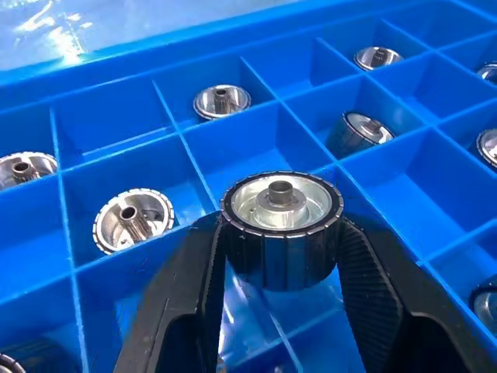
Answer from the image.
How much is the width of the ribbed metal roller at [282, 215]? Use meters. Answer in a sentence.
I'd estimate 0.031 metres.

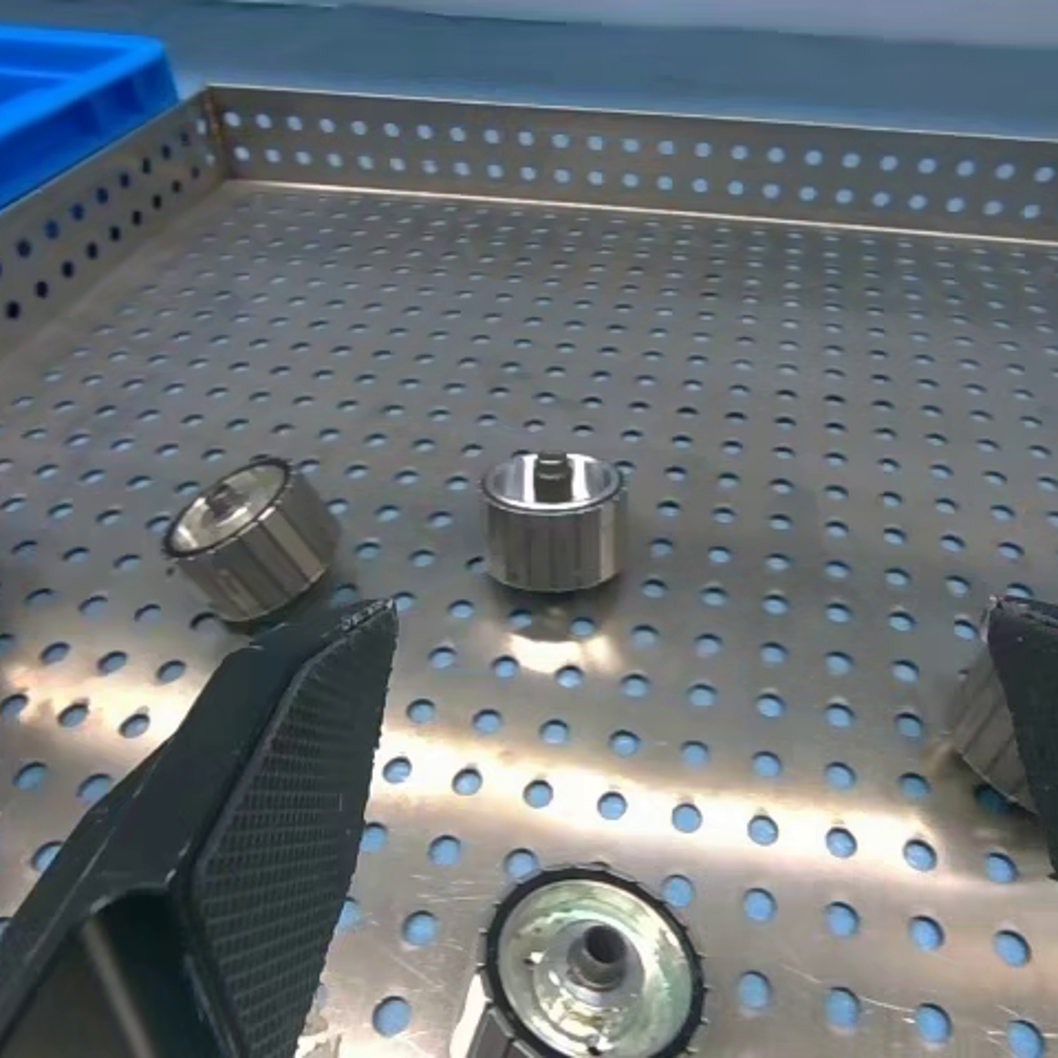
How much is the width of the metal roller at [256, 538]? Use meters. Answer in a sentence.
I'd estimate 0.035 metres.

